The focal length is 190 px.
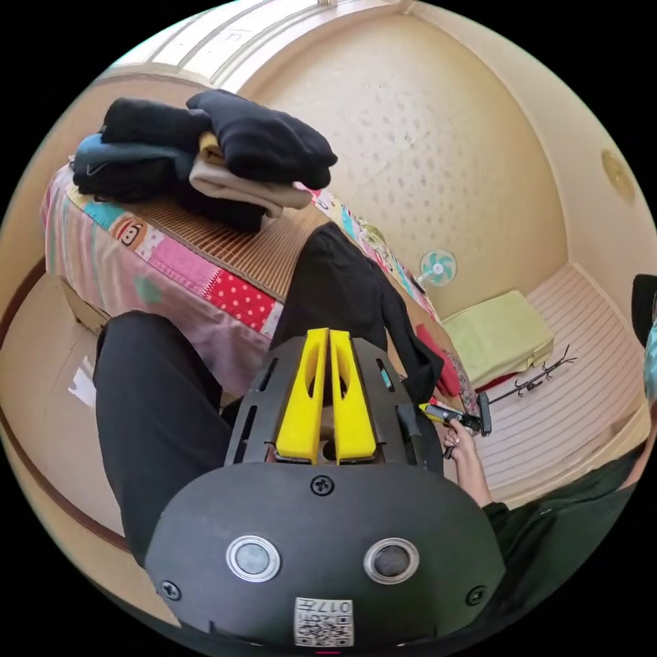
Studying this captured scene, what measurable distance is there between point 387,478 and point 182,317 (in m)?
0.399

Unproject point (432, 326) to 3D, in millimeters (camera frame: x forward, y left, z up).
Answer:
(1230, -693, 57)

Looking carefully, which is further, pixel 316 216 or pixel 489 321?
pixel 489 321

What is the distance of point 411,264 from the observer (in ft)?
6.044

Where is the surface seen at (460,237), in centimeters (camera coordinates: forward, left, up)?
(156.0, -130.9, 99.5)

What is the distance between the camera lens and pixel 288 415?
2.82 inches

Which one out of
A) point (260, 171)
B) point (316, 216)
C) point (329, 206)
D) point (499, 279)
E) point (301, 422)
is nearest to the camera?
point (301, 422)

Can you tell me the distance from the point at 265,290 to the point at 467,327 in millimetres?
2502

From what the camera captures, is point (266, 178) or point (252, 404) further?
point (266, 178)

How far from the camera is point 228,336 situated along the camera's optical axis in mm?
327

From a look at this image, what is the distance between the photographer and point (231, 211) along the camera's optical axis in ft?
1.092

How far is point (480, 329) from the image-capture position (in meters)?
1.920

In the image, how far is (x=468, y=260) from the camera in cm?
171.0

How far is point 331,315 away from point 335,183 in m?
1.572

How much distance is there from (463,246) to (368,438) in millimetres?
2278

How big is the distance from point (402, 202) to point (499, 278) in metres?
1.537

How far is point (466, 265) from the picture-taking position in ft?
5.740

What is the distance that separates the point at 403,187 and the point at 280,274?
1.678 metres

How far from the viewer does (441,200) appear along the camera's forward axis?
4.471 feet

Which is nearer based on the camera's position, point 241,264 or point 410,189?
point 241,264

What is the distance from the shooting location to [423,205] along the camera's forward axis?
1.425 metres

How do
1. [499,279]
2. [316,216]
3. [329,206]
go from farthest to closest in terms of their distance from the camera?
[499,279]
[329,206]
[316,216]

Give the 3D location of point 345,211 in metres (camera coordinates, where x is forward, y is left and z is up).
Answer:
(1.399, -0.106, 1.008)
